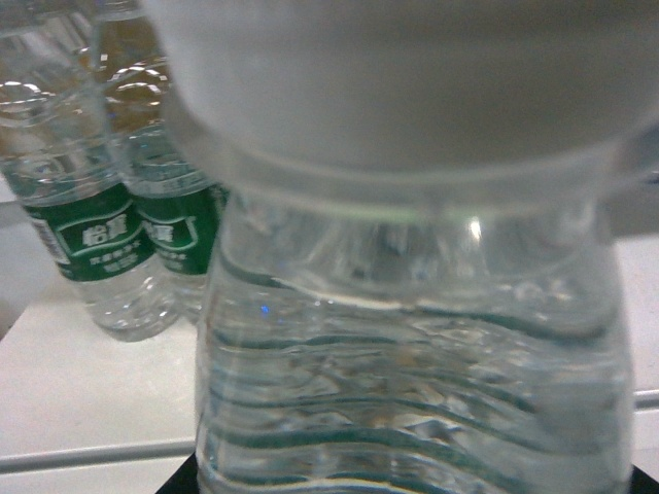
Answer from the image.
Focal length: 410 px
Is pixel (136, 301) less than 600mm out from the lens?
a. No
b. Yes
b. Yes
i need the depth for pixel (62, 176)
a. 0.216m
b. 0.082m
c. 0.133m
a. 0.216m
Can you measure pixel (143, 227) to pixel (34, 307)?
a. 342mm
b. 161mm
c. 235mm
b. 161mm
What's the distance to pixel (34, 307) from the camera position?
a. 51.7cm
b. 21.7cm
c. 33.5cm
c. 33.5cm
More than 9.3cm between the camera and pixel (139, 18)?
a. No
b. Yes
b. Yes
